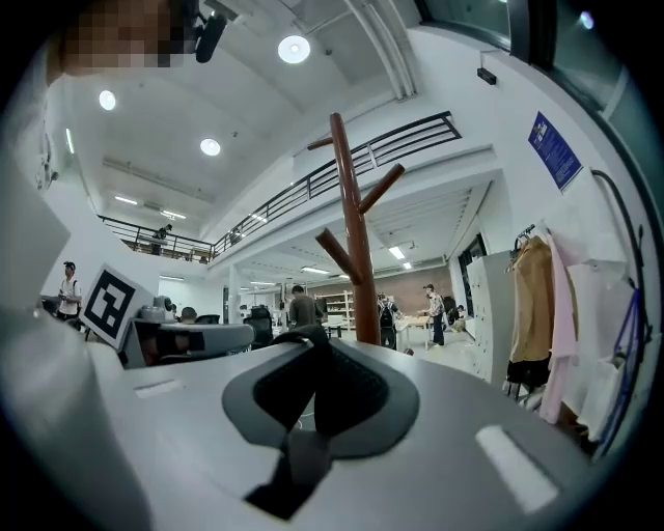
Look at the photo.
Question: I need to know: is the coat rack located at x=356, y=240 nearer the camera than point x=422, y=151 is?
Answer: Yep

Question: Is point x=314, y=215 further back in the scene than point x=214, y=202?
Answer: Nope

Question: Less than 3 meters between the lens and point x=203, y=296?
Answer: Nope

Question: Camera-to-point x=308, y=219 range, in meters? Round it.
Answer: 2.5

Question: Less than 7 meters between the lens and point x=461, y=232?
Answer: Yep

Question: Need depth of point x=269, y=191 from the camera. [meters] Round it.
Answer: 4.9

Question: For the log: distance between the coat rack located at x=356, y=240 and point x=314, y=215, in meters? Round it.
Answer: 2.3

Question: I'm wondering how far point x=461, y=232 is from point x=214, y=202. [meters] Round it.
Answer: 9.4

